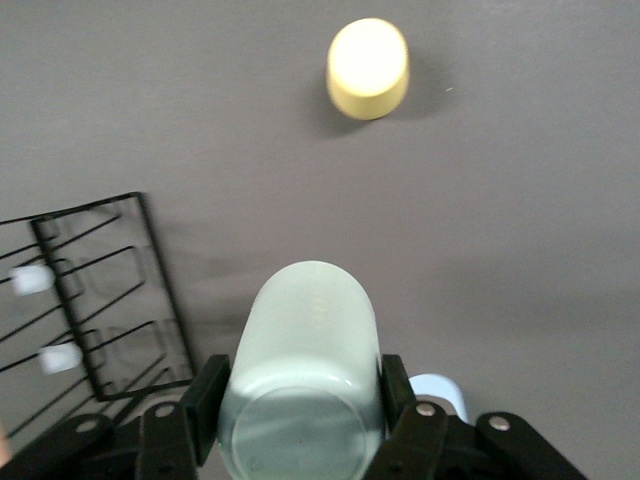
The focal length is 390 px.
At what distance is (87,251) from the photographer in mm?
432

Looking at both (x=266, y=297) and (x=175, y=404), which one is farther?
(x=266, y=297)

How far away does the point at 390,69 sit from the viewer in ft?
0.960

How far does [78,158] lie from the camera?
1.349ft

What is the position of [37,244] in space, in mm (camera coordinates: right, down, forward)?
(-319, 3, 429)

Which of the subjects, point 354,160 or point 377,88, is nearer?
point 377,88

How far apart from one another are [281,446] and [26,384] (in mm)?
505

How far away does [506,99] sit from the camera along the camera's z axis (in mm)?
366

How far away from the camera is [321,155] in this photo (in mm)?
391

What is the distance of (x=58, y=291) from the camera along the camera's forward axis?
44.1 centimetres

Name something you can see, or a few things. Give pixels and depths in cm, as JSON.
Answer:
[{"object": "green cup", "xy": [305, 371], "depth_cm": 12.9}]

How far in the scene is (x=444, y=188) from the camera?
1.274 ft

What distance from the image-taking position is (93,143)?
0.406 meters

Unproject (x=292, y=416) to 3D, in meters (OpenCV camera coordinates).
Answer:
(-0.010, 0.059, 0.129)

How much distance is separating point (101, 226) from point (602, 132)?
1.699ft

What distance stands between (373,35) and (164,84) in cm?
22.2

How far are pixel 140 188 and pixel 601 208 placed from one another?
47.4 cm

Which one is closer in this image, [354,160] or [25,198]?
[354,160]
